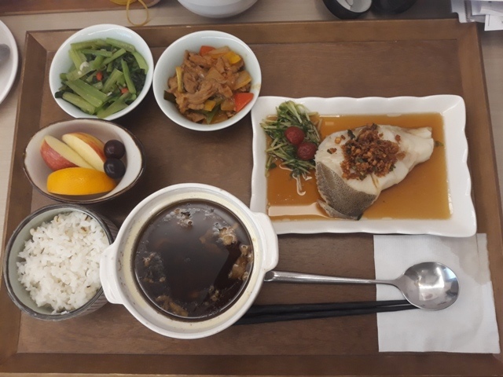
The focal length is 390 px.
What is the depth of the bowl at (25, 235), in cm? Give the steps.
Edges: (60, 204), (60, 320)
Actual span across the view ≈ 11.8 cm
Span in pixels = 320 − 204 = 116 px
Distance from the camera = focal length × actual span / span in pixels = 390 × 11.8 / 116 = 39.7 cm
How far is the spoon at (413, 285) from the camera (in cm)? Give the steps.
Edges: (263, 280), (458, 280)
Actual span across the view ≈ 20.3 cm
Span in pixels = 458 − 263 = 195 px
Distance from the camera = focal length × actual span / span in pixels = 390 × 20.3 / 195 = 40.6 cm
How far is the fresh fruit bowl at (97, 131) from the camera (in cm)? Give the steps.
Edges: (23, 162), (144, 163)
Actual span across the view ≈ 13.2 cm
Span in pixels = √((144 − 23)² + (163 − 162)²) = 121 px
Distance from the camera = focal length × actual span / span in pixels = 390 × 13.2 / 121 = 42.5 cm
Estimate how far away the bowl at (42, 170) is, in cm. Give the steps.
Edges: (23, 163), (144, 163)
Actual span across the view ≈ 13.2 cm
Span in pixels = 144 − 23 = 121 px
Distance from the camera = focal length × actual span / span in pixels = 390 × 13.2 / 121 = 42.5 cm
